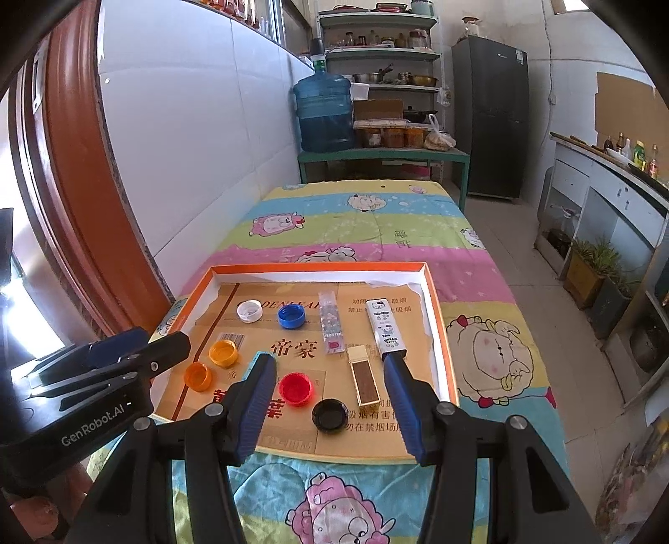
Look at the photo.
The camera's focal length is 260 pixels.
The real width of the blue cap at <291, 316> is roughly 0.032 m.
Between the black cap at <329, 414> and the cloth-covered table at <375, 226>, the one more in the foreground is the black cap.
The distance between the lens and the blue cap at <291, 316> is 0.290 m.
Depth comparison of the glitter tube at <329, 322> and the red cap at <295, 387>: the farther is the glitter tube.
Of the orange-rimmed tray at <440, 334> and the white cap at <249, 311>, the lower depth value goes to the orange-rimmed tray.
